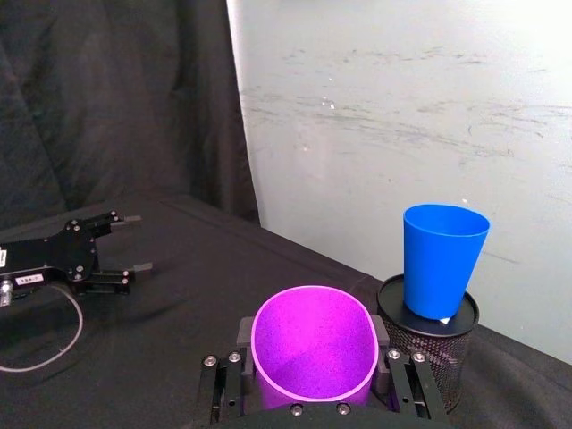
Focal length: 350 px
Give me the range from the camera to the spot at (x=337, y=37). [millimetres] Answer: Depth: 731mm.
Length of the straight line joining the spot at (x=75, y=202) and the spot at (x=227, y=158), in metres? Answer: roughly 0.389m
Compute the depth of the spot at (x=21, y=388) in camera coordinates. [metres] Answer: Estimated at 0.348m.
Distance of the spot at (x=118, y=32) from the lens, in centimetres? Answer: The spot at (x=118, y=32) sits about 72.1cm away.
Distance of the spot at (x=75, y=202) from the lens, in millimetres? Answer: Maybe 770mm.
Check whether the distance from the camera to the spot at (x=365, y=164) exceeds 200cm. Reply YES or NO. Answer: NO
